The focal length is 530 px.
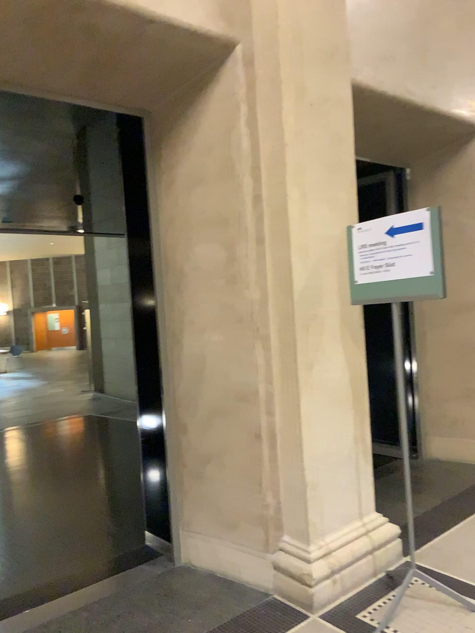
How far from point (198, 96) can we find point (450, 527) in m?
2.89

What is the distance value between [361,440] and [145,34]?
7.47 ft

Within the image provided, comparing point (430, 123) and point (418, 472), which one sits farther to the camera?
point (418, 472)

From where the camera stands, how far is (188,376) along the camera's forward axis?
9.50 feet

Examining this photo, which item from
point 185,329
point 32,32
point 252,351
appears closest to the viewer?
point 32,32

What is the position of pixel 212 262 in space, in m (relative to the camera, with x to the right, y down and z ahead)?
(-0.13, -0.27, 2.76)

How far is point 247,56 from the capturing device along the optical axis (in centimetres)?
261

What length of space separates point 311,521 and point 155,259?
1.61 m

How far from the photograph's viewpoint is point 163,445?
121 inches

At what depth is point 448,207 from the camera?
443cm

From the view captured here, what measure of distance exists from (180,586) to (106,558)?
0.56 metres

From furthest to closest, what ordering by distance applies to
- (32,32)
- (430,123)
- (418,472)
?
(418,472), (430,123), (32,32)

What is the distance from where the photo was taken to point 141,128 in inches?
117

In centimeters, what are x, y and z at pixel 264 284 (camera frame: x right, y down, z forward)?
(13, -15, 263)

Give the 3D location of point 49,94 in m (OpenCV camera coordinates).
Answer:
(-0.93, -1.08, 2.59)

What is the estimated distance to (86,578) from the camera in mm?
2895

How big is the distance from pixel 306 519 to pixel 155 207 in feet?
6.02

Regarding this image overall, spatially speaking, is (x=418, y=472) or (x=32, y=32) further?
(x=418, y=472)

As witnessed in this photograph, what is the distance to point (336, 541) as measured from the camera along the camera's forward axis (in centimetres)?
266

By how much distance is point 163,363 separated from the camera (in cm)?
298

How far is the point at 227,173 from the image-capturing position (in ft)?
8.78

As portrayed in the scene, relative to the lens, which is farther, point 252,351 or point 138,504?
point 138,504

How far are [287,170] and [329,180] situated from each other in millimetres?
302
